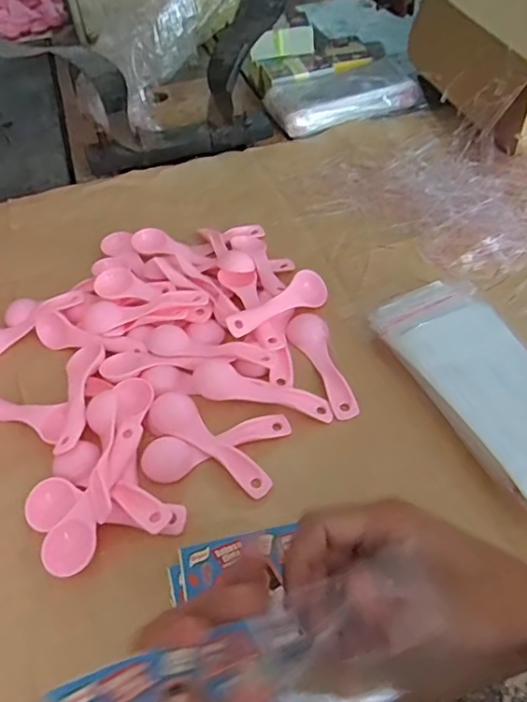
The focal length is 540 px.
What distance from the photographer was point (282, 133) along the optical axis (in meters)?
0.727

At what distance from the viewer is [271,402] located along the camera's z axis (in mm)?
429

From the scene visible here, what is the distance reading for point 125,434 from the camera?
406 millimetres

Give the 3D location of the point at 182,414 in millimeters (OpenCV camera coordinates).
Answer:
(-63, 50, 421)

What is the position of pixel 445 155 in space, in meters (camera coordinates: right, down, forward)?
(0.220, -0.237, 0.655)

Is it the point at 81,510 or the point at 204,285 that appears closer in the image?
the point at 81,510

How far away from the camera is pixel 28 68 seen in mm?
941

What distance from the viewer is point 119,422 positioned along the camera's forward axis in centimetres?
41.0

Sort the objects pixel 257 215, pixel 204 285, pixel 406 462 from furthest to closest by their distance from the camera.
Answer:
pixel 257 215 → pixel 204 285 → pixel 406 462

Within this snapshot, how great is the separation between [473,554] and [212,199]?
18.48 inches

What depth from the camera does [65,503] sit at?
1.238 feet

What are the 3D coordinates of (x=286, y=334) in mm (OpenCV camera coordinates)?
(20, -15, 484)

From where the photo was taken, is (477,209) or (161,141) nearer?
(477,209)

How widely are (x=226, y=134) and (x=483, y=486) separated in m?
0.537

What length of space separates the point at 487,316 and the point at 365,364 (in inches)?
4.08

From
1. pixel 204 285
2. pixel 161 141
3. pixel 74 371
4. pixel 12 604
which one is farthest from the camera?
pixel 161 141

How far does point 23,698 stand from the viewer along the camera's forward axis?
1.041 feet

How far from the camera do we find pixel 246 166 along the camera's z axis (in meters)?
0.670

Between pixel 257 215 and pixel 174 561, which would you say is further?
pixel 257 215

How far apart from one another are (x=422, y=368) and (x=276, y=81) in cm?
52.3

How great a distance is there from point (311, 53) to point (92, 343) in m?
0.586

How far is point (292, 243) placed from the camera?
1.843 ft

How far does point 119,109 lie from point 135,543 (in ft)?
1.786
